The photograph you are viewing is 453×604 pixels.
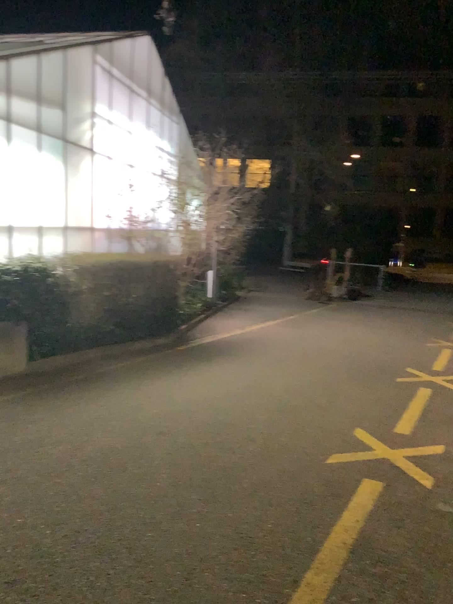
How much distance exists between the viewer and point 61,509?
10.4 feet

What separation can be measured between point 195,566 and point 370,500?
138 cm

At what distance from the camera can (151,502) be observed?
333cm

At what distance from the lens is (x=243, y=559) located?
9.09 ft

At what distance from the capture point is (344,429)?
4.66 meters

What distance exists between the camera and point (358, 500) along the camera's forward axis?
344 cm

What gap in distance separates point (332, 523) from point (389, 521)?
1.23 feet

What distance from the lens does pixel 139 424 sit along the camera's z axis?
15.4ft

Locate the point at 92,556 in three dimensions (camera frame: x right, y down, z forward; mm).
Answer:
(-728, 1425, 2729)

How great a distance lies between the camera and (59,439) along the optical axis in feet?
14.0

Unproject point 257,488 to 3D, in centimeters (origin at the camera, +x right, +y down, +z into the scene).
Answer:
(23, 138, 357)

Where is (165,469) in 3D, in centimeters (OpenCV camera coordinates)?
(-46, 133, 383)

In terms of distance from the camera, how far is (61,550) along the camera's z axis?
2.78m

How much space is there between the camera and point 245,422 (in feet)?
15.9
